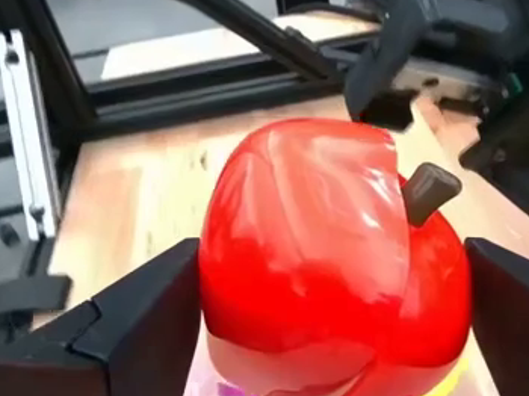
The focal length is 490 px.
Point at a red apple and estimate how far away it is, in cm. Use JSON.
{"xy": [330, 262], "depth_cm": 8.2}
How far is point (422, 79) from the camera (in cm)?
17.5
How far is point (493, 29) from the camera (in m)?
0.154
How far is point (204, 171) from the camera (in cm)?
38.7
